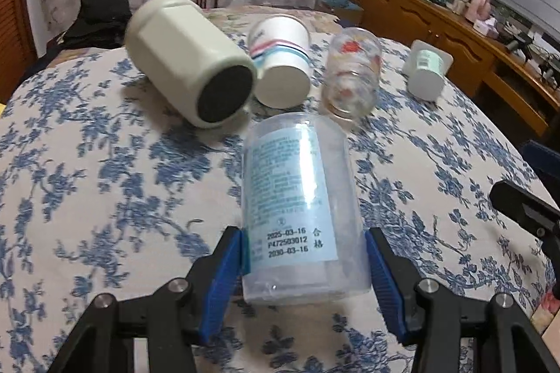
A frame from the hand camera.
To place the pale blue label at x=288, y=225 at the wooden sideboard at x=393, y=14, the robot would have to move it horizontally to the right in the image.
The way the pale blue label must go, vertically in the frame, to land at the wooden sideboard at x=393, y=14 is up.
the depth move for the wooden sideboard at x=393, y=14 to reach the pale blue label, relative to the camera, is closer
